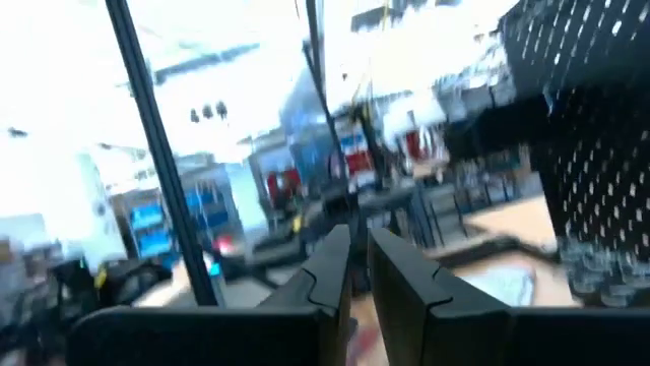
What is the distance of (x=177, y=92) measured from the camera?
155.75 inches

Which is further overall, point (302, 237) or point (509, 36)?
point (302, 237)

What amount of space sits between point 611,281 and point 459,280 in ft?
1.391

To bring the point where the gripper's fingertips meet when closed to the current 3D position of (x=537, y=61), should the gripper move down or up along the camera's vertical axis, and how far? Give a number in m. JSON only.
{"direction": "up", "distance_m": 0.167}

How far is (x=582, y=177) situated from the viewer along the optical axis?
1.226 feet

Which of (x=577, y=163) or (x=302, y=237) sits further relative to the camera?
(x=302, y=237)

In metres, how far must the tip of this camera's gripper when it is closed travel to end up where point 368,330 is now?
0.497

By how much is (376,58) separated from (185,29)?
2249mm

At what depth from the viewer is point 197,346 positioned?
0.036m

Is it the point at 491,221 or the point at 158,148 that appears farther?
the point at 491,221

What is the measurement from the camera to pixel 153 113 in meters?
0.652

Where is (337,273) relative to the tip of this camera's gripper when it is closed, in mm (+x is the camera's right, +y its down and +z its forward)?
(-9, 1, -38)

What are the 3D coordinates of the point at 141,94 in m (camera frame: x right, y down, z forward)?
(-0.366, -0.180, 0.639)

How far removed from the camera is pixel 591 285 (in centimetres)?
39.5

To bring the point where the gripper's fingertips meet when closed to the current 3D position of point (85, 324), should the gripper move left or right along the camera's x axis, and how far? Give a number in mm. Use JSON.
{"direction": "left", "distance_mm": 37}

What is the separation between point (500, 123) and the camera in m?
0.397

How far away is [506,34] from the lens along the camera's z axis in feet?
1.409

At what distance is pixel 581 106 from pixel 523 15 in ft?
0.429

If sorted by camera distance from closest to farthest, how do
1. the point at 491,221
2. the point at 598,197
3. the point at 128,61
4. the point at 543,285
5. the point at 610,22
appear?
1. the point at 610,22
2. the point at 598,197
3. the point at 543,285
4. the point at 128,61
5. the point at 491,221

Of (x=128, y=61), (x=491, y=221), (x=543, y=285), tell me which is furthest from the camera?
(x=491, y=221)

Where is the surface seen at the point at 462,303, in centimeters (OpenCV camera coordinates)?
(2.4, 2.1, 5.9)

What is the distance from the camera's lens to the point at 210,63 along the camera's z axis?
153.48 inches

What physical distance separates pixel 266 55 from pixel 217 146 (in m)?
1.249

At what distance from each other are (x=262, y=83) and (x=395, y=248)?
4.151m

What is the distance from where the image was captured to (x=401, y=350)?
0.254ft

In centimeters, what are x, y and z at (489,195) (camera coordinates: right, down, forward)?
(142.9, 8.9, 291.2)

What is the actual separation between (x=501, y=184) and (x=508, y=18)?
9.266ft
